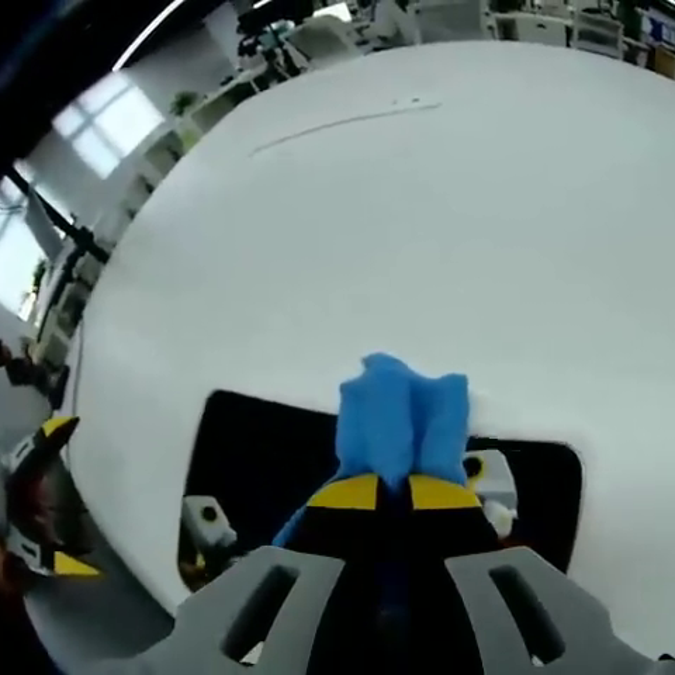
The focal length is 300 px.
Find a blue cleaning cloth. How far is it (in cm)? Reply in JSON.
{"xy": [401, 418], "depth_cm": 11.1}
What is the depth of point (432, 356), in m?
0.16
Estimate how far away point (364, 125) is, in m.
0.30
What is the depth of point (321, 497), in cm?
8.7
